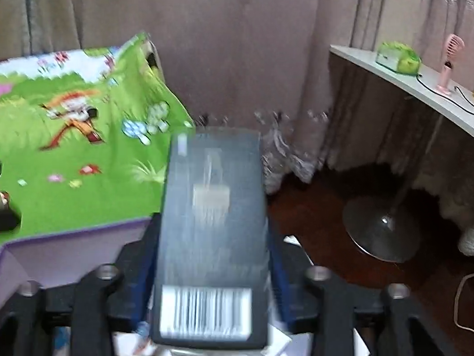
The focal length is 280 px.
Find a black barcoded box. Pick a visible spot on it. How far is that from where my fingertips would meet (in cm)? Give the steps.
Where the fingertips would meet: pixel (215, 226), depth: about 12.9 cm
Black barcoded box: pixel (211, 280), depth: about 8.8 cm
Ahead = object depth - fingertip depth = 8.8 - 12.9 = -4.1 cm
Right of the fingertips: about -0.2 cm
Down from the fingertips: about 0.8 cm
Total distance = sqrt(ahead^2 + right^2 + down^2) = sqrt((-4.1)^2 + (-0.2)^2 + 0.8^2) = 4.2 cm
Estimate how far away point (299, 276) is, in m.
0.085
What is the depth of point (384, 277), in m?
0.891
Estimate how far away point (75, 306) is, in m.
0.067
